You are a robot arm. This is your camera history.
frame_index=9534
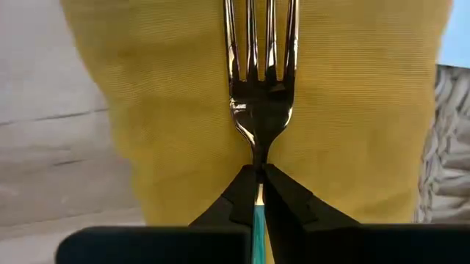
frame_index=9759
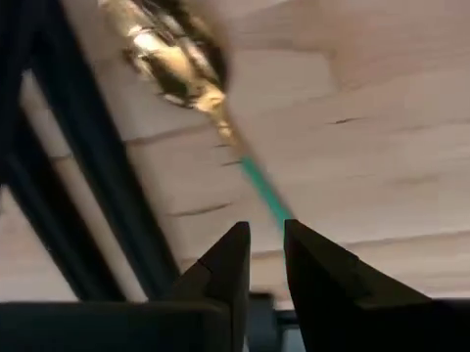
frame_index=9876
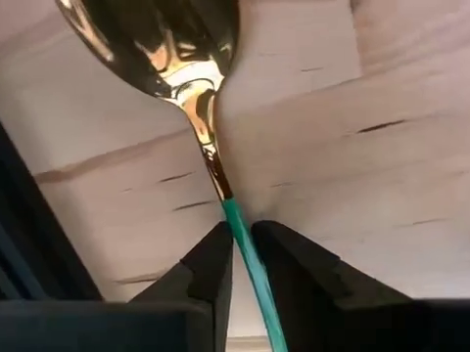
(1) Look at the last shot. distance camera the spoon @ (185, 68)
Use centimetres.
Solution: 7.8
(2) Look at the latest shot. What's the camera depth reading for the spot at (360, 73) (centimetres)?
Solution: 7.5
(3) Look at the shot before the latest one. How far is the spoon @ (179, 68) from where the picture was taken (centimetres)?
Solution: 15.0
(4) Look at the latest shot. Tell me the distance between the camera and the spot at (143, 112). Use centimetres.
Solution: 9.0
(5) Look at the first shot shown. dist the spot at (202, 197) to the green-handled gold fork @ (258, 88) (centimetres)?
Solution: 5.7
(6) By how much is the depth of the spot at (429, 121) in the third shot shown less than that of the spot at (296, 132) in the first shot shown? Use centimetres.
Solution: 2.4
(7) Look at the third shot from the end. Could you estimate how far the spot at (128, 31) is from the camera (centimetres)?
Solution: 8.6
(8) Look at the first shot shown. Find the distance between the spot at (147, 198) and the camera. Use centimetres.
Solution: 11.2
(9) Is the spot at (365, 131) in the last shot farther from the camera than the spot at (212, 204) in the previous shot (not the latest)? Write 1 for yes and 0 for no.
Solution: 0
